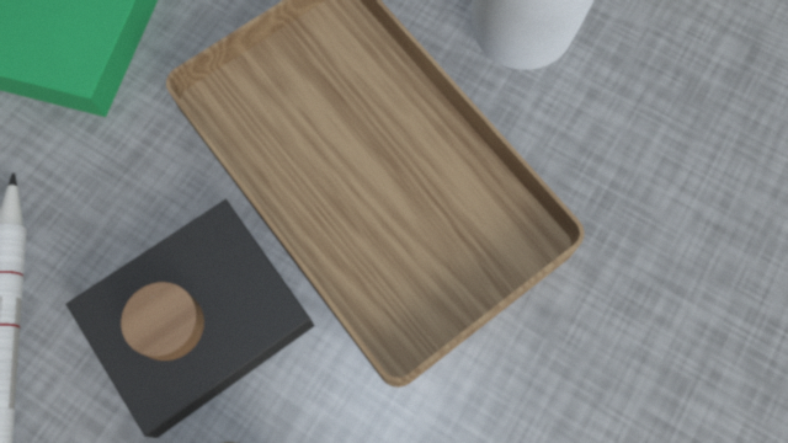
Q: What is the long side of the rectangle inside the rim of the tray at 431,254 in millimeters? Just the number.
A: 142
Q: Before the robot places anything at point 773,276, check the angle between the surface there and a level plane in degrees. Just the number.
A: 0
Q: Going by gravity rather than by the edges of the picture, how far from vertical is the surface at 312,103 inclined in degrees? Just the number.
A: 90
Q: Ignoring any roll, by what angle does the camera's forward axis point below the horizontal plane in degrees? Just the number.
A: 71
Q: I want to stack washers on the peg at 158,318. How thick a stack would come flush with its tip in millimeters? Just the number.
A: 10
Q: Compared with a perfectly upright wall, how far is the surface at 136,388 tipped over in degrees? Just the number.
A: 90
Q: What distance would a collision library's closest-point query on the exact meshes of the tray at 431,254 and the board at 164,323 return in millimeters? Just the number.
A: 6
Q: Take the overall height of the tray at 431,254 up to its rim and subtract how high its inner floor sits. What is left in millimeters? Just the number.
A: 14
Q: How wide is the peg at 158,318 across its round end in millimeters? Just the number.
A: 24
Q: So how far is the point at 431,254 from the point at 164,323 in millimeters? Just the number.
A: 95
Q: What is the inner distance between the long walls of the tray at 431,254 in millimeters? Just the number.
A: 84
